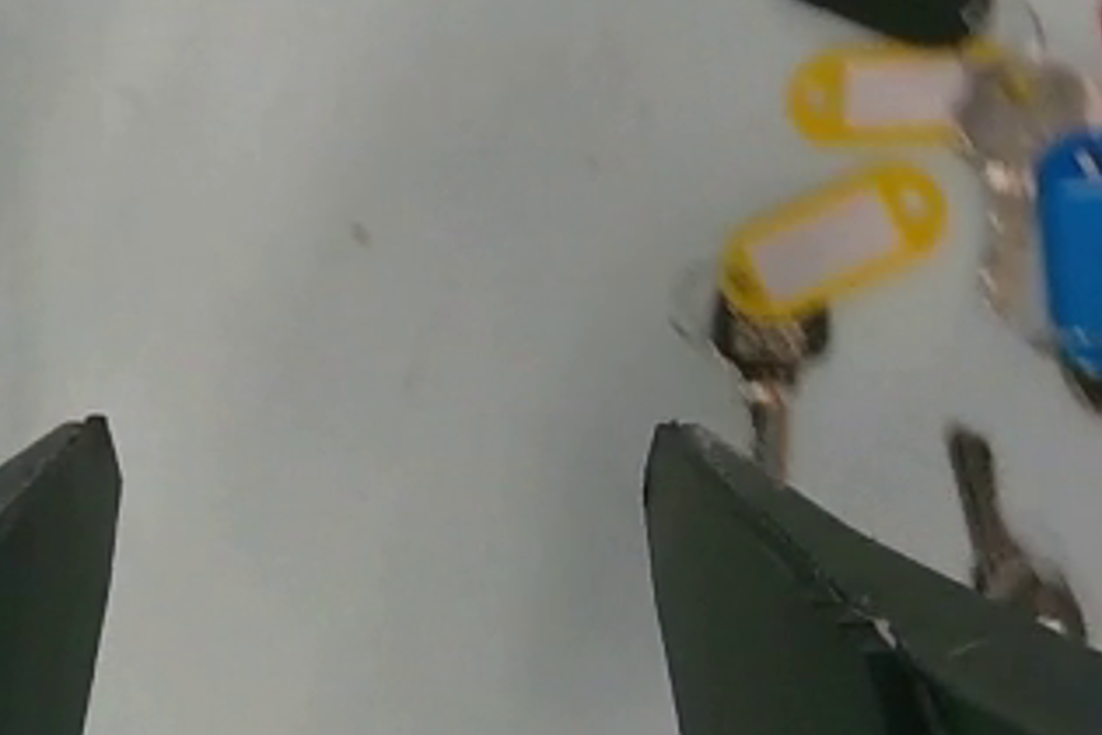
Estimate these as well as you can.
Operator: in the frame, does the blue key tag sit left or right of the yellow-tagged key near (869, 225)?
Robot: right
Operator: Is the yellow-tagged key narrow enough to fit between gripper fingers opened all the way to 9 mm?
Robot: nope
